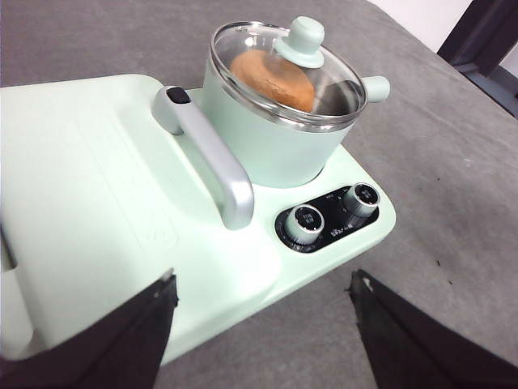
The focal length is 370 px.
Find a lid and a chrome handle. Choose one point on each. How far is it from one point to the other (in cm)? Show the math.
Lid: pixel (270, 65), depth ≈ 35.7 cm
Chrome handle: pixel (175, 111), depth ≈ 30.3 cm
Difference across the image ≈ 9.8 cm
Depth difference = 35.7 - 30.3 = 5.4 cm
Straight-line distance = √(difference across the image² + depth difference²) = √(9.8² + 5.4²) = 11.2 cm
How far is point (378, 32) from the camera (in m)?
0.857
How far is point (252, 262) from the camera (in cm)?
27.8
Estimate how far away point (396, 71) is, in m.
0.757
